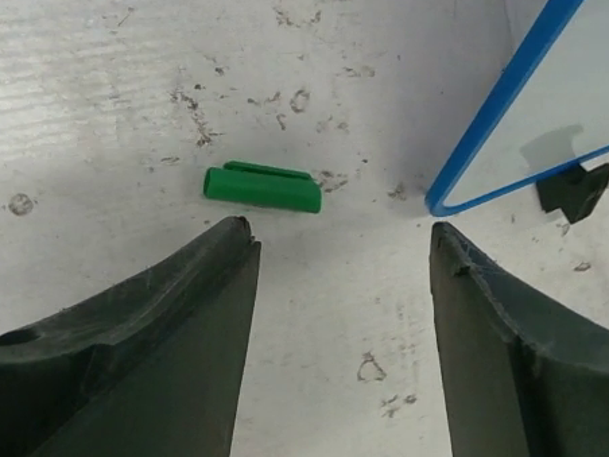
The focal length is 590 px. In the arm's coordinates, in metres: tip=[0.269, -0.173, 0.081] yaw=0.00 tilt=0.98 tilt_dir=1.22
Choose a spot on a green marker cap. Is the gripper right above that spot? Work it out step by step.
Green marker cap: pixel (249, 184)
Going straight down, the gripper lands at: (256, 212)
Offset right in the picture ~ -0.005 m
Offset up in the picture ~ 0.011 m
Picture right, in the arm's axes = (cos(yaw), sin(yaw)) = (cos(0.00), sin(0.00)) = (1.000, 0.000)
Picture up, in the arm's axes = (-sin(yaw), cos(yaw)) = (0.000, 1.000)
Move = offset right * picture right + offset up * picture up = -0.005 * (1.000, 0.000) + 0.011 * (0.000, 1.000) = (-0.005, 0.011) m
New position = tip + move = (0.269, -0.173) + (-0.005, 0.011) = (0.264, -0.162) m
Length of the move = sqrt((-0.005)**2 + 0.011**2) = 0.012 m
Lined up (within 0.02 m)? 0.012 < 0.02, so yes
